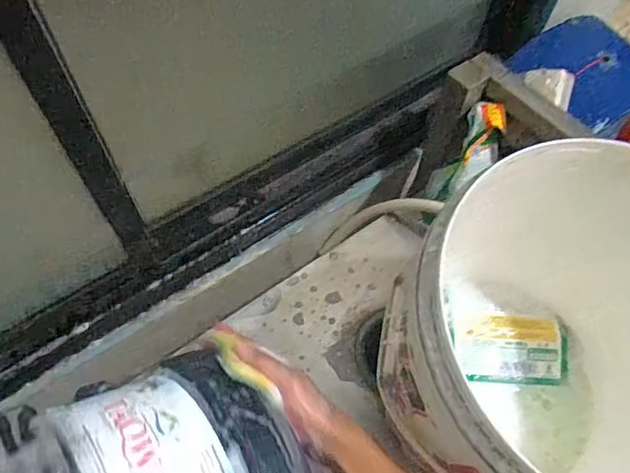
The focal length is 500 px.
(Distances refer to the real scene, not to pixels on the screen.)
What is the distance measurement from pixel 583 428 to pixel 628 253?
23.5 centimetres

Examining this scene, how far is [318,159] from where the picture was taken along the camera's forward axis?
78.7 cm

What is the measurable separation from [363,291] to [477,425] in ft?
1.265

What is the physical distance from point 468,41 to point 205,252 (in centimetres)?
54.6

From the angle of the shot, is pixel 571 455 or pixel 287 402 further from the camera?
pixel 571 455

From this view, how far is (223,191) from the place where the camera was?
0.731 m

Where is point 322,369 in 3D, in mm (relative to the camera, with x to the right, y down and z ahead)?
(10, 177, 671)

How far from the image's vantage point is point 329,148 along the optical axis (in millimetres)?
789

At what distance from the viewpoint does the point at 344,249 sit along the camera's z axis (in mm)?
759

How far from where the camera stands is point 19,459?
1.075ft

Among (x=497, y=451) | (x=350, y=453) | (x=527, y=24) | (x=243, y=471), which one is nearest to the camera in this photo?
(x=497, y=451)

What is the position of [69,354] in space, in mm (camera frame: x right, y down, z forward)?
(-330, 158, 677)

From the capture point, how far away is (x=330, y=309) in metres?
0.710

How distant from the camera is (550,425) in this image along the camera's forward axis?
2.034ft

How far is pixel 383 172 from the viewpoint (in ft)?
2.839

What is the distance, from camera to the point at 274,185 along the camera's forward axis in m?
0.771

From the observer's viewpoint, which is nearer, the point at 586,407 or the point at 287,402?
the point at 287,402

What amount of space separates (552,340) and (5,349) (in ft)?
2.244

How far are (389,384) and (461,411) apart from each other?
0.164 meters

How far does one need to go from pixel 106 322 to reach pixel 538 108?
2.074 feet

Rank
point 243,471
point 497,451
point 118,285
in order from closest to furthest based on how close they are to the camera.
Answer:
point 497,451 → point 243,471 → point 118,285

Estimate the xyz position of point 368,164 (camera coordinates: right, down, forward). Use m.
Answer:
(0.089, -0.119, 0.840)

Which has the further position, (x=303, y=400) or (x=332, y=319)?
(x=332, y=319)
